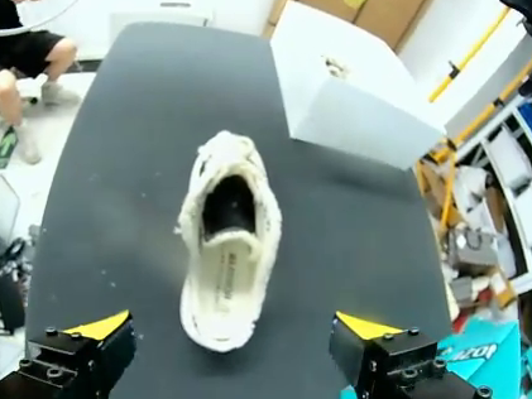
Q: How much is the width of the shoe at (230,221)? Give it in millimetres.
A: approx. 95 millimetres
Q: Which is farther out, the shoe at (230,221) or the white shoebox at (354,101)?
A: the white shoebox
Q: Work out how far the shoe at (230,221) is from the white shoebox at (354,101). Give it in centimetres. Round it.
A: approx. 28 centimetres
